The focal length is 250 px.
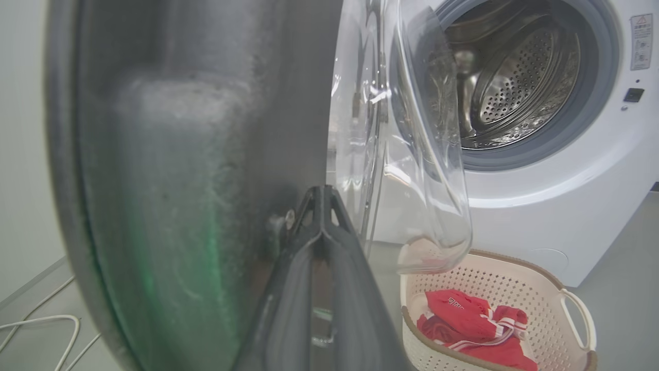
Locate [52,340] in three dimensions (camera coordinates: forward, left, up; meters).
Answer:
(0.572, 0.673, -0.398)

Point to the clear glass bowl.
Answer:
(412, 154)

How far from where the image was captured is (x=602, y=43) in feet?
1.201

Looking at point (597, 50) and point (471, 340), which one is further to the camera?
point (471, 340)

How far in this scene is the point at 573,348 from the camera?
1.285ft

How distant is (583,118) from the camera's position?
42.6 cm

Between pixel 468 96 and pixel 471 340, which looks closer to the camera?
pixel 471 340

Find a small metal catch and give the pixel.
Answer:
[290,217]

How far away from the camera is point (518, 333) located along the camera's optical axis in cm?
45.1

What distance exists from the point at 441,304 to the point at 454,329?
0.184 feet

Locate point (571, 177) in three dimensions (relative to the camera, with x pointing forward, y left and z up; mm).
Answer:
(476, -478, 2)

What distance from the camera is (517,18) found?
653mm

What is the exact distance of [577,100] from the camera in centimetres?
42.9

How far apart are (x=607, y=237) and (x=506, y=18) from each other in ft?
1.927

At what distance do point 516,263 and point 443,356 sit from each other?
0.276m

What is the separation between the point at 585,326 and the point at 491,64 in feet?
2.215

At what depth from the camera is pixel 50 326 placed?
605 millimetres

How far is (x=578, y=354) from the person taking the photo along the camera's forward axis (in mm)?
374

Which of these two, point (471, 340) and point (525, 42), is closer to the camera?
point (471, 340)
